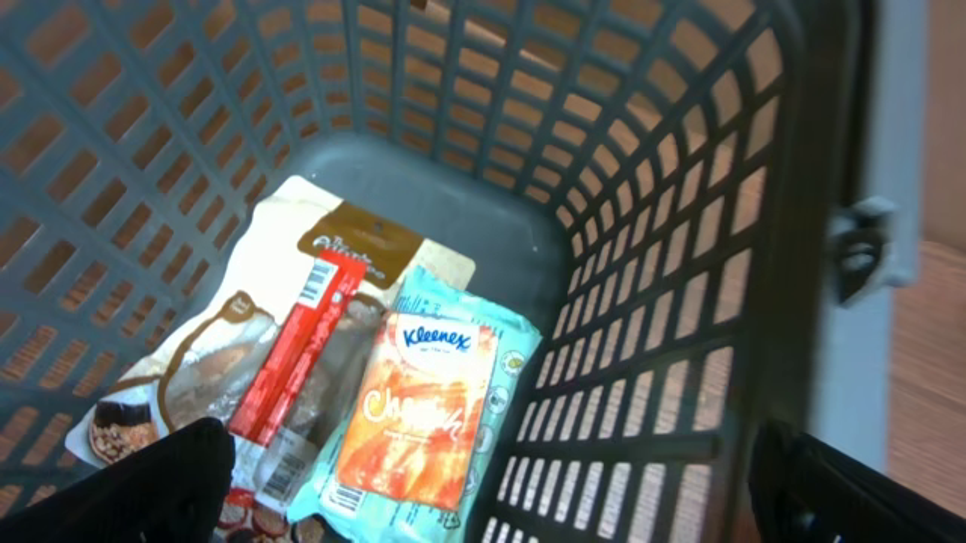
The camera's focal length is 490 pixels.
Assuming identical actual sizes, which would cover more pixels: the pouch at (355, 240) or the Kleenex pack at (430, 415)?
the Kleenex pack
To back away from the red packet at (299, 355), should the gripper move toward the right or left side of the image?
right
